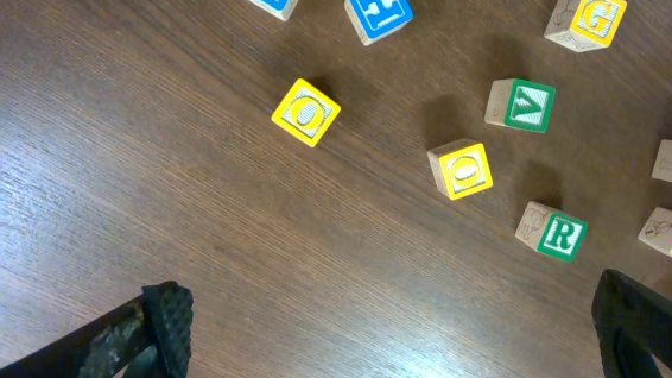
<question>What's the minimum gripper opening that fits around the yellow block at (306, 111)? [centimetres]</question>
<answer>About 3.0 centimetres</answer>
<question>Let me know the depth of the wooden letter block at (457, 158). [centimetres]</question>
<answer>About 24.5 centimetres</answer>
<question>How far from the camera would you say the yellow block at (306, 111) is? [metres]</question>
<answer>About 0.228 metres</answer>
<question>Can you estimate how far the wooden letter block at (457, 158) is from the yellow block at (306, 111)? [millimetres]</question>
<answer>About 98 millimetres</answer>
